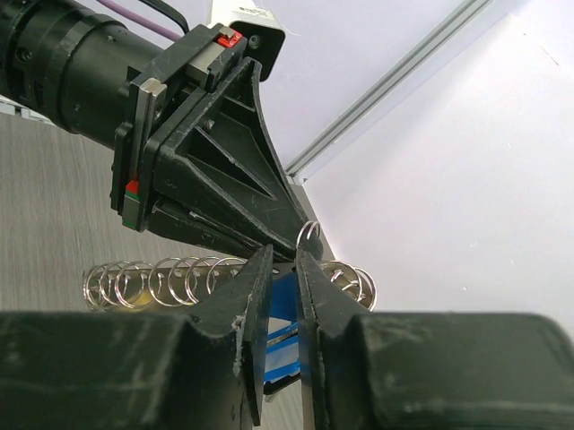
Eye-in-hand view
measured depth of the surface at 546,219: 61.9 centimeters
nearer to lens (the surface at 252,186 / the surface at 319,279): the surface at 319,279
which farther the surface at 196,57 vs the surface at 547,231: the surface at 547,231
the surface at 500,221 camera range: 66.7 centimeters
